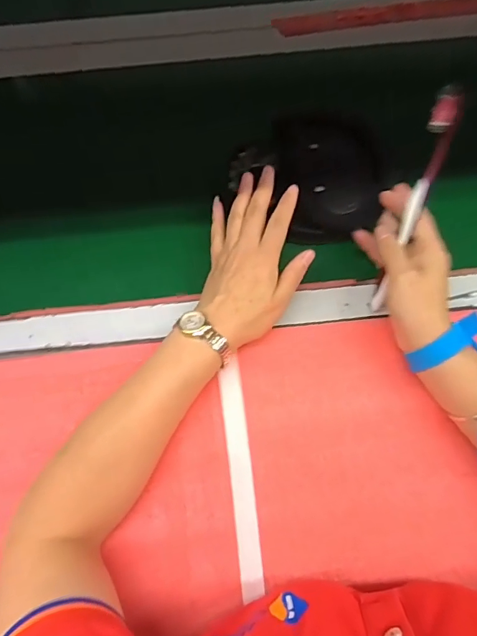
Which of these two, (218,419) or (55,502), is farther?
(218,419)

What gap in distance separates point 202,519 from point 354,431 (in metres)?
0.159

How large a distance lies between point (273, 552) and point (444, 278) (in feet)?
0.917

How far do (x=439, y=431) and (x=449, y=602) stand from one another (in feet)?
0.478

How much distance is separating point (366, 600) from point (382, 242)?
292 millimetres

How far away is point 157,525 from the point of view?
35.7cm

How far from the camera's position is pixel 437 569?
33.9 centimetres

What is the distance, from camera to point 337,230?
446 mm

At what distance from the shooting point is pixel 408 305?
35.4cm

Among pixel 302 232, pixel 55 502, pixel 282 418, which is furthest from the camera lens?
pixel 302 232

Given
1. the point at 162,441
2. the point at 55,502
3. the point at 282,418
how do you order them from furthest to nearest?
the point at 282,418
the point at 162,441
the point at 55,502

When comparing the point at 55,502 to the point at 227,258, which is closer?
the point at 55,502

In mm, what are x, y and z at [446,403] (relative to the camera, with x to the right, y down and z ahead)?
(184, 76, 359)

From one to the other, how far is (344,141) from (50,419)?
40.4cm

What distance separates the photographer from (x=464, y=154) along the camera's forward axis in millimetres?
591

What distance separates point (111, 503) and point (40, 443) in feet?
0.379

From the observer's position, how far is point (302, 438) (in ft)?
1.246

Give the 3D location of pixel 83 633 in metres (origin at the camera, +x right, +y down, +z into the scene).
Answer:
(-0.093, 0.189, 0.237)

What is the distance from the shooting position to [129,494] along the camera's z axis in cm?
33.3

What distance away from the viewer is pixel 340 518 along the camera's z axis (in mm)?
356

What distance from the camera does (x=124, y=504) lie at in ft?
1.081

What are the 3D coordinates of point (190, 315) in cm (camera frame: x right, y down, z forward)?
(-4.1, -0.1, 37.2)
